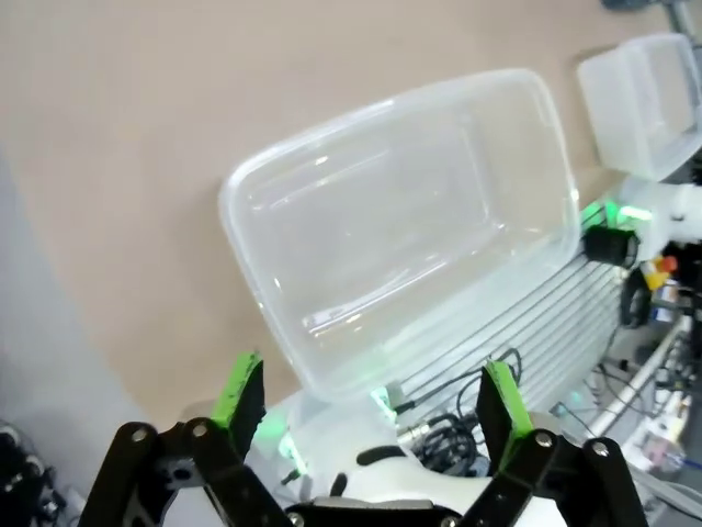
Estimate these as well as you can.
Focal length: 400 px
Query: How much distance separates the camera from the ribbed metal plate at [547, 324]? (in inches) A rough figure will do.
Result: Its depth is about 29 in.
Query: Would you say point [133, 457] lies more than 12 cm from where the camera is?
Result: no
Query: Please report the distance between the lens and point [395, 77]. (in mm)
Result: Estimated at 385 mm.
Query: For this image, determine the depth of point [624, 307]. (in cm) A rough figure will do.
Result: About 84 cm.
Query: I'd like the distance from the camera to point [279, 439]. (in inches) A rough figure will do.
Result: The camera is 21 in from point [279, 439].
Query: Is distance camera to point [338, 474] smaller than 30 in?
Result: yes
